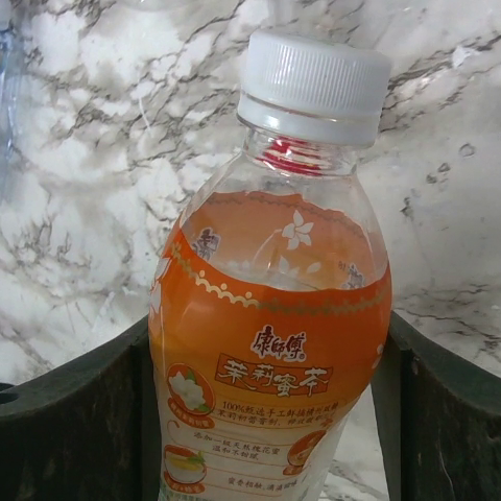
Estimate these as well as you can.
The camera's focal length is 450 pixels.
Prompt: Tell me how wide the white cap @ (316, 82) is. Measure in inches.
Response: roughly 0.8in

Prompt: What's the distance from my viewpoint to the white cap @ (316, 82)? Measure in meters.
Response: 0.091m from the camera.

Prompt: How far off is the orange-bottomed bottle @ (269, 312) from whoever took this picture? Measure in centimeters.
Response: The orange-bottomed bottle @ (269, 312) sits about 8.9cm away.

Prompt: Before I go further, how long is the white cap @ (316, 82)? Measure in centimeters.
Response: Approximately 3.0cm.

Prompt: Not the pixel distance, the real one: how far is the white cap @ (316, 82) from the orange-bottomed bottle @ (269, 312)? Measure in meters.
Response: It comes to 0.047m.

